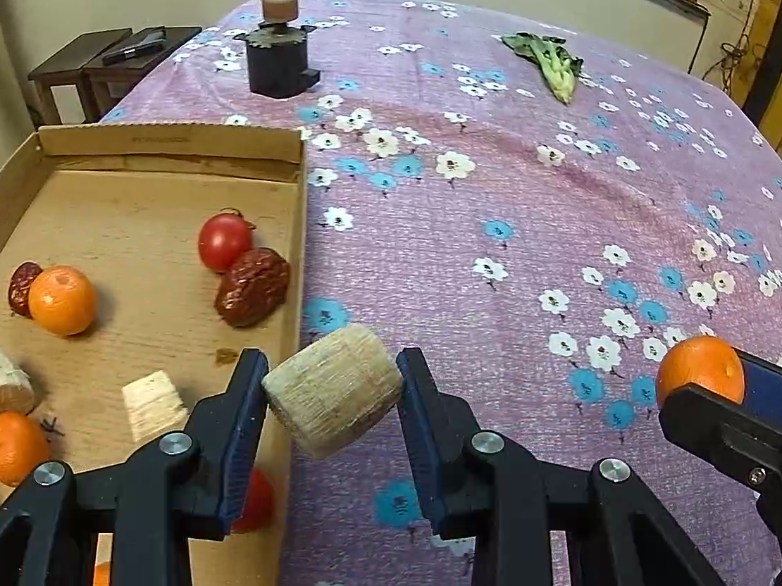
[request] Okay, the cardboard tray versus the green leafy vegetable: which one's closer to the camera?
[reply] The cardboard tray.
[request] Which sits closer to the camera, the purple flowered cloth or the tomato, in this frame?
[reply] The tomato.
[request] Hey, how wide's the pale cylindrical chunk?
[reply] Approximately 3.2 centimeters.
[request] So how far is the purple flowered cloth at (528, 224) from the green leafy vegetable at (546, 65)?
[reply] Approximately 27.7 centimeters.
